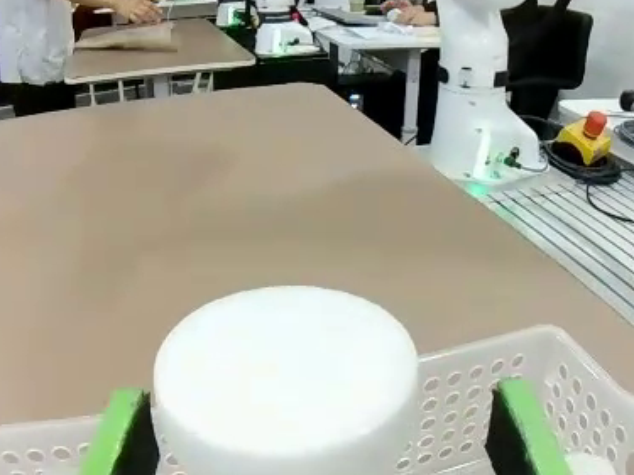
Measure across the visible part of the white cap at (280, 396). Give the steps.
Real size ≈ 5.1 cm
Edge pixels: (154, 396), (416, 396)
Size in the image = 416 − 154 = 262 px
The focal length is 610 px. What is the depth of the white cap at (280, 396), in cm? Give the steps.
Distance = focal length × real size / size in the image = 610 × 5.1 / 262 = 11.9 cm
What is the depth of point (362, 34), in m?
2.10
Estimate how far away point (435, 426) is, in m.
0.28
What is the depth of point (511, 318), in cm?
42.8
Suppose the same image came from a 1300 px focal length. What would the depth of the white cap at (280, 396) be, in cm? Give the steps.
Distance = focal length × real size / size in the image = 1300 × 5.1 / 262 = 25.3 cm
